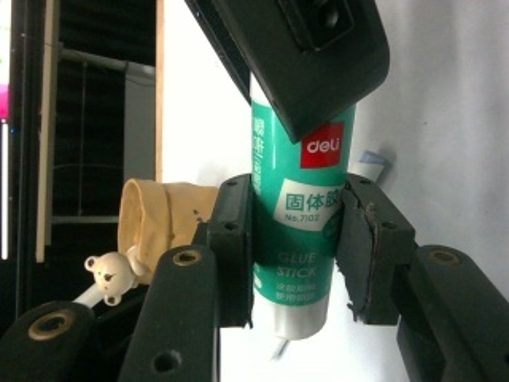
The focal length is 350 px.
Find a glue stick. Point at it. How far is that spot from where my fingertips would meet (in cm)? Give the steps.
Where the fingertips would meet: at (291, 214), depth ≈ 11.4 cm
Glue stick: at (298, 174), depth ≈ 8.1 cm
Ahead = object depth - fingertip depth = 8.1 - 11.4 = -3.3 cm
Right of the fingertips ≈ -0.1 cm
Down from the fingertips ≈ -1.1 cm
Distance = √(ahead² + right² + down²) = √((-3.3)² + (-0.1)² + (-1.1)²) = 3.5 cm
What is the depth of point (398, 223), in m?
0.075
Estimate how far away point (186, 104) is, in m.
0.380
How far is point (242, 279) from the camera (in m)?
0.076
